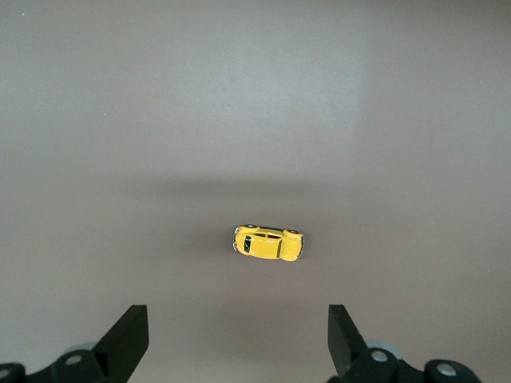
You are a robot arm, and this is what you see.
The estimated depth of the car at (265, 242) from the camera is 46.9 centimeters.
Lining my fingers up with the car at (265, 242) takes a sideways move of 2.1 centimeters to the right.
